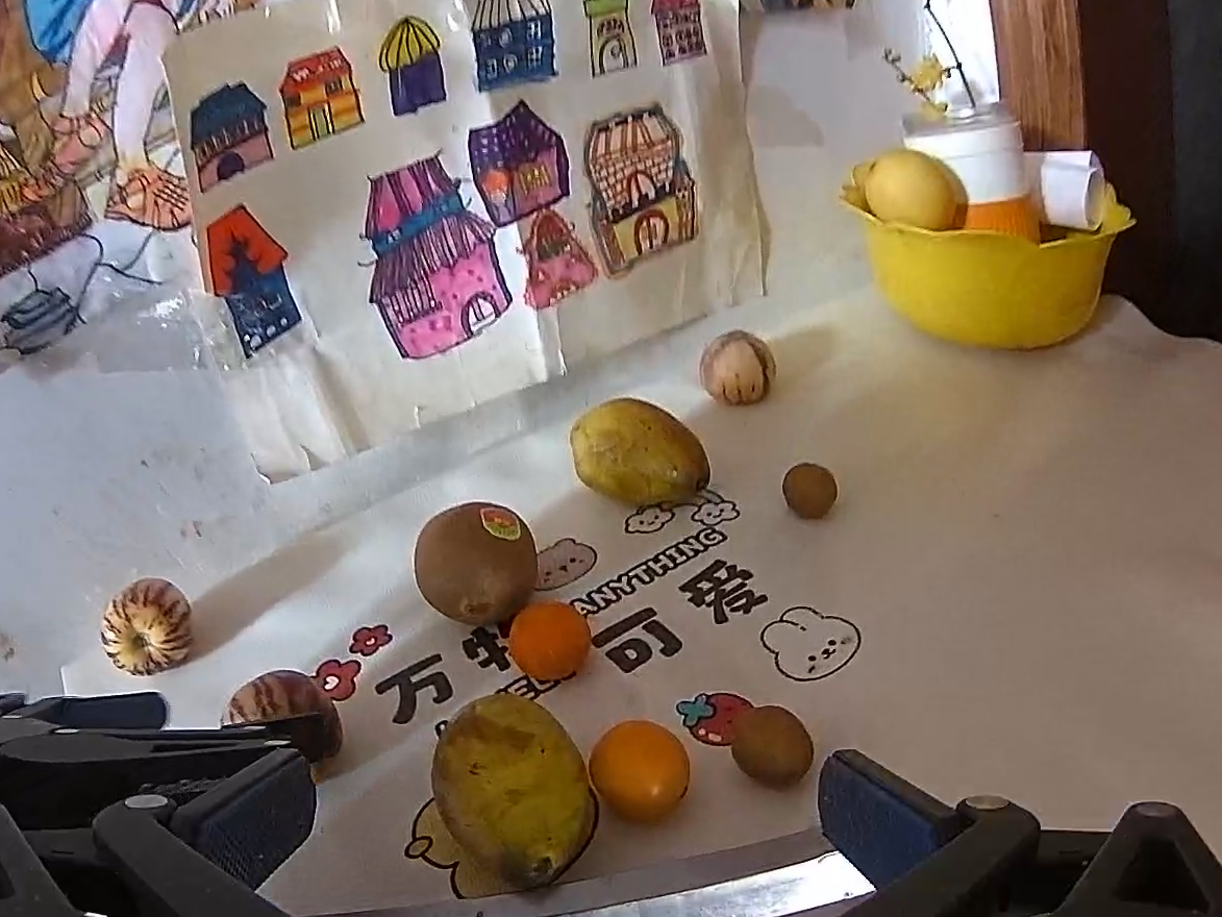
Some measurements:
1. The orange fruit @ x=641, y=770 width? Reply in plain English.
The true width of the orange fruit @ x=641, y=770 is 1.4 inches.
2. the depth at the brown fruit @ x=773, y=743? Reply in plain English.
Seen from the camera, the brown fruit @ x=773, y=743 lies at a depth of 10.2 inches.
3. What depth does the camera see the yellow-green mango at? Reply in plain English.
The depth at the yellow-green mango is 9.2 inches.
